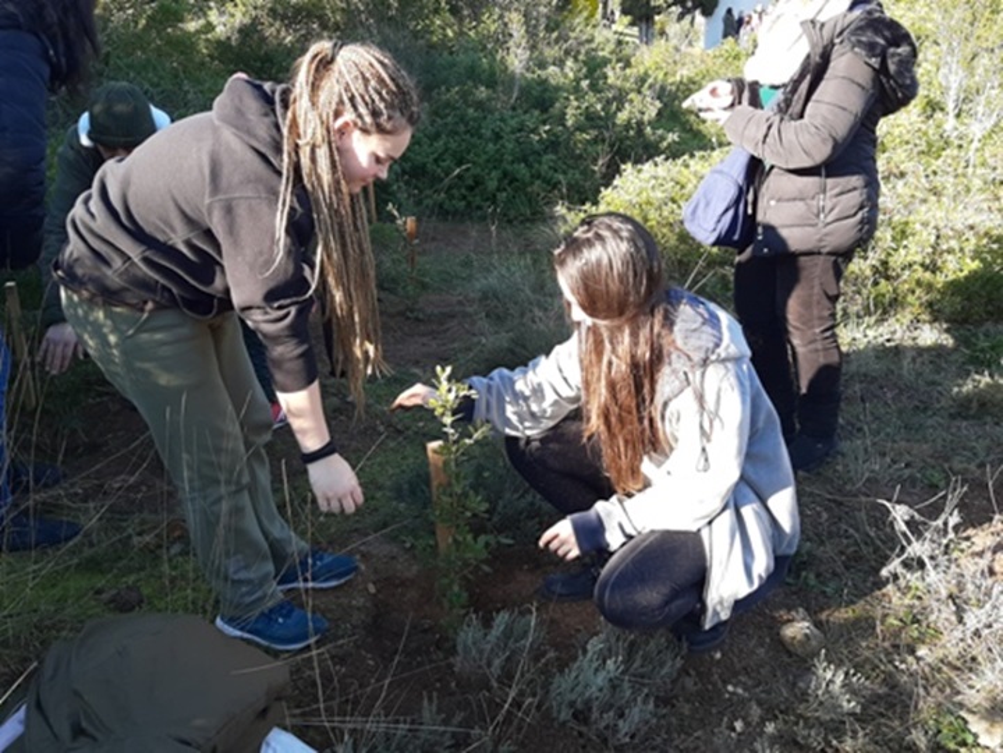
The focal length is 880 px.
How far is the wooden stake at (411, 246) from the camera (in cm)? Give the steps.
Edge pixels: (411, 215), (411, 271)
True size ≈ 34.6 cm
Size in the image = 271 - 215 = 56 px
Depth = focal length * true size / size in the image = 880 * 34.6 / 56 = 543.7 cm
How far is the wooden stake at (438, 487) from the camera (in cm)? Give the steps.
Edge pixels: (432, 440), (446, 551)
True size ≈ 29.5 cm
Size in the image = sqrt((446 - 432)^2 + (551 - 440)^2) = 112 px
Depth = focal length * true size / size in the image = 880 * 29.5 / 112 = 231.8 cm
